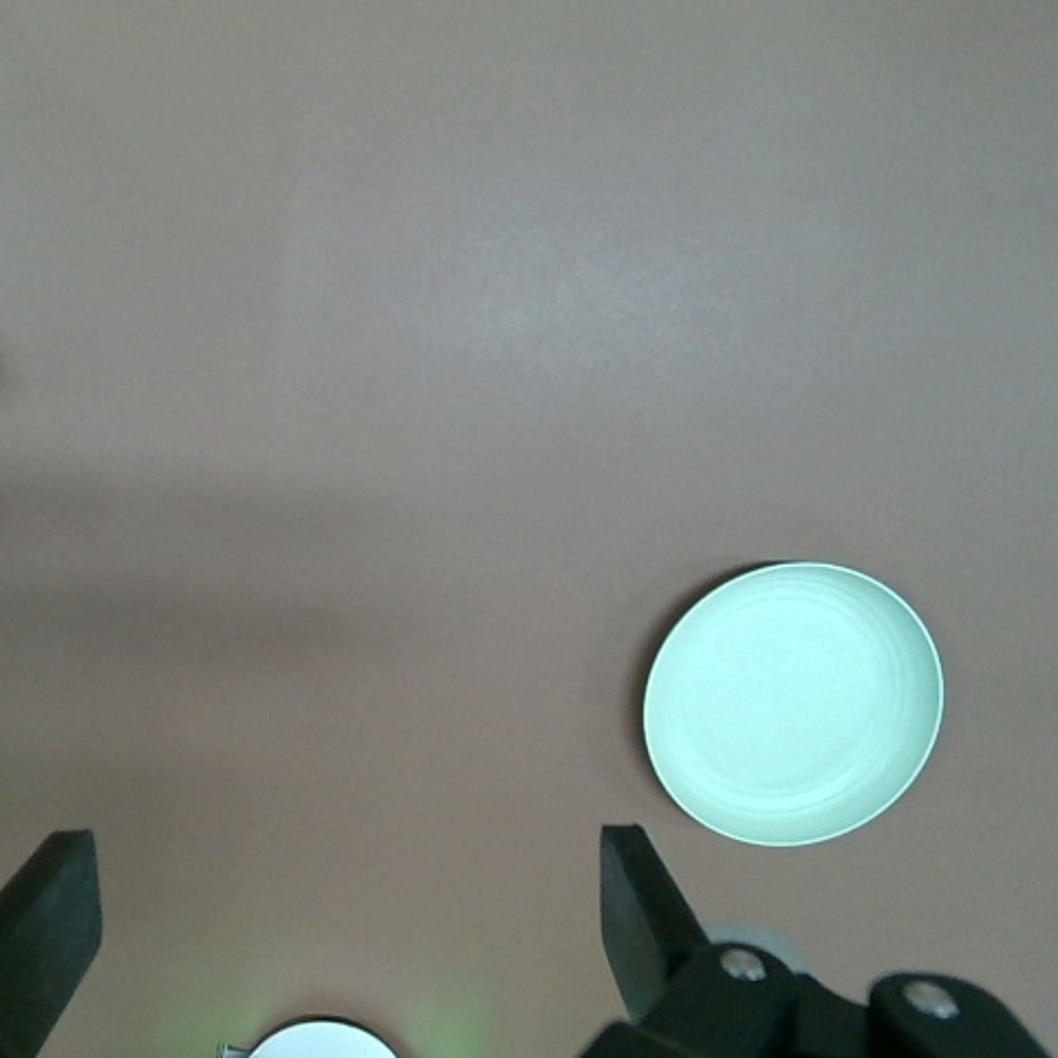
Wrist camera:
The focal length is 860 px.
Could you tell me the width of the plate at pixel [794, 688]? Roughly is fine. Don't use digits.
Twenty-three centimetres.
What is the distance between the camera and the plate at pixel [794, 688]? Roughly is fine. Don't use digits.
Sixty-six centimetres.
